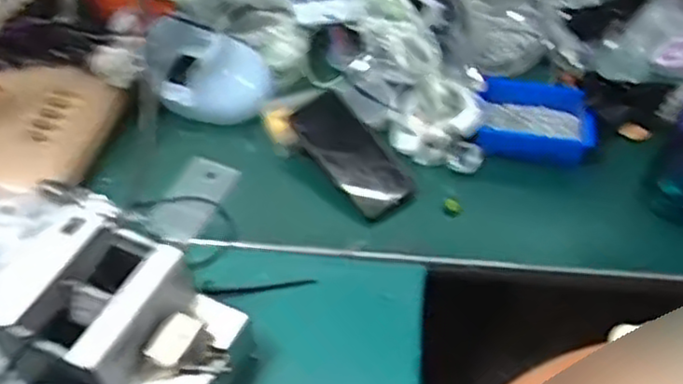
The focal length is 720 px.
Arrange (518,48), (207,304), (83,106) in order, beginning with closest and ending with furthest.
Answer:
(207,304), (83,106), (518,48)

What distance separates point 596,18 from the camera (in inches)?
40.30

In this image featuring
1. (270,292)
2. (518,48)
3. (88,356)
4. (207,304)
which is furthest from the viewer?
(518,48)

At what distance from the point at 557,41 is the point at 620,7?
124 mm

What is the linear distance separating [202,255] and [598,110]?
0.531 meters

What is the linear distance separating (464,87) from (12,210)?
1.755ft

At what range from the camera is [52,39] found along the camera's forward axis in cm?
90.1

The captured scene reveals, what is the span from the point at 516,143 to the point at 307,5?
351mm

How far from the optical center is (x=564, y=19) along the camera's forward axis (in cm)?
102.1

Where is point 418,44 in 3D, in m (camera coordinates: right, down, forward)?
(0.101, -0.192, 0.941)

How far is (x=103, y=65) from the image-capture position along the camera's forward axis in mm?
863

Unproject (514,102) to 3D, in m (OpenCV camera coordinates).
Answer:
(0.224, -0.117, 0.924)

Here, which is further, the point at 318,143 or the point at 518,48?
the point at 518,48

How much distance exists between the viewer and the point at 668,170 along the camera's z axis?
2.992 ft

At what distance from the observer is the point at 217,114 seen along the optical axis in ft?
2.940

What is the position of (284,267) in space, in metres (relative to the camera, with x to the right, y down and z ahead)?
(-0.061, 0.081, 0.782)

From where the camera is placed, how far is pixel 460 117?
0.871 m

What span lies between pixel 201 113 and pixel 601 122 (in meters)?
0.514

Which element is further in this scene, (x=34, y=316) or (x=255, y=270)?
(x=255, y=270)

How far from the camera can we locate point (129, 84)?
34.29 inches

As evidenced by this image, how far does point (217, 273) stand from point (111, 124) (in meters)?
0.238

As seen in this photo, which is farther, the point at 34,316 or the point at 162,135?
the point at 162,135

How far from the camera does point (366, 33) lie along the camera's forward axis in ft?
3.213
